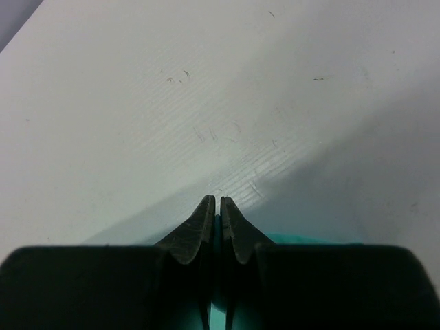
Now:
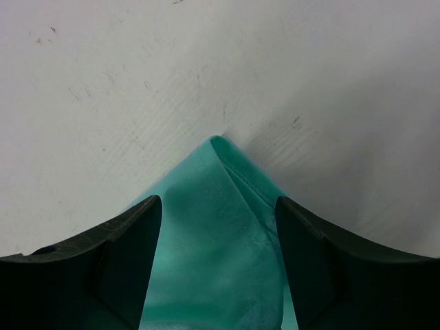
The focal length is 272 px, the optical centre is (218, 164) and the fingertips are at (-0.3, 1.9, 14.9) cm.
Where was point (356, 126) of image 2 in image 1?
out of view
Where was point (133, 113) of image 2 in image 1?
[255, 163]
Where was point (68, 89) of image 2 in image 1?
[192, 129]
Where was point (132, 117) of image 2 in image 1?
[254, 167]
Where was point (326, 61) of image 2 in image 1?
out of view
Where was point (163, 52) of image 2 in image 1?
[297, 118]
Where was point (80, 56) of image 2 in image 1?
[210, 102]
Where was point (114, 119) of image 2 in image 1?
[235, 165]
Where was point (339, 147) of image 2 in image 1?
out of view
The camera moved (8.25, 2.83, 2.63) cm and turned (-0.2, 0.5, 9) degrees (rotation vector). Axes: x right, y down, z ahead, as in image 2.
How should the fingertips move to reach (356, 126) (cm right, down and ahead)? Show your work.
Same point in image 1: out of view, so can't triangulate
Depth by eye ≈ 13.4 cm
Right of the camera = (x - centre x) · depth / focal length = (356 - 218) · 13.4 / 272 = 6.8 cm
Down from the camera = (y - centre y) · depth / focal length = (126 - 164) · 13.4 / 272 = -1.9 cm
Offset = (right, down, depth) - fingertips = (6.8, -1.9, 13.4) - (-0.3, 1.9, 14.9) = (7.1, -3.8, -1.5) cm
Would closing now pinch that exact spot? no
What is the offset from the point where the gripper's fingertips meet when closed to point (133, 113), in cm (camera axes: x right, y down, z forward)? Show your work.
Same point in image 1: (255, 163)
Lens distortion: small
Corrected for the turn = (255, 163) rotated by (0.2, -0.5, -9) degrees = (252, 156)
Shift in x = 252 - 133 = 119 px
Pixels from centre = 252 - 218 = 34 px
Depth = (focal length · move right - pixels from centre · move ahead) / shift = (272 · 8.25 - 34 · 2.63) / 119 = (2244 - 89.42) / 119 = 2154.58 / 119 = 18.1 cm
Right of the camera = (x - centre x) · depth / focal length = (133 - 218) · 18.1 / 272 = -5.7 cm
Down from the camera = (y - centre y) · depth / focal length = (113 - 164) · 18.1 / 272 = -3.4 cm
Offset = (right, down, depth) - fingertips = (-5.7, -3.4, 18.1) - (-0.3, 1.9, 14.9) = (-5.4, -5.3, 3.2) cm
Would closing now pinch that exact spot? no
